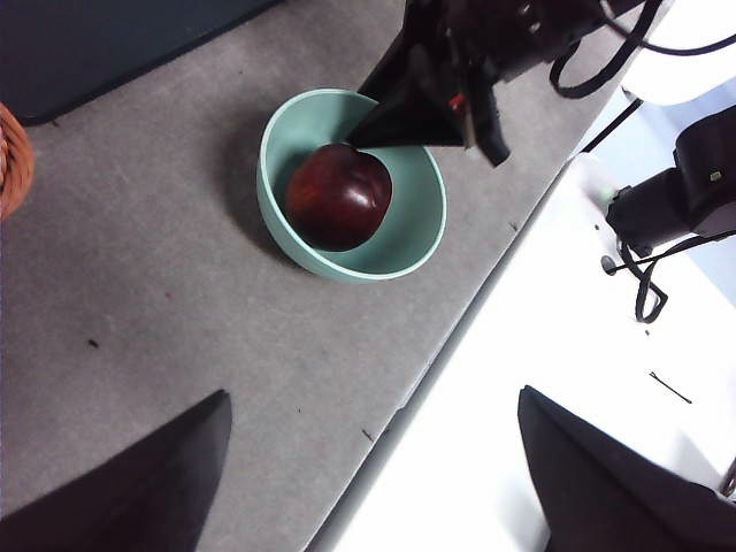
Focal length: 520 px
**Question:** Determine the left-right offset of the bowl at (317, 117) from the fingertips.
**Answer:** 38 mm left

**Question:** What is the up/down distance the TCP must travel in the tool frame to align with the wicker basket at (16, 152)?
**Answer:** 44 mm up

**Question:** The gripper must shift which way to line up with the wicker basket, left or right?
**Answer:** left

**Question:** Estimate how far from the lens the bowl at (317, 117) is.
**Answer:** 329 mm

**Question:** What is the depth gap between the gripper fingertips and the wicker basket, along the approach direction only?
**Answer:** 111 mm

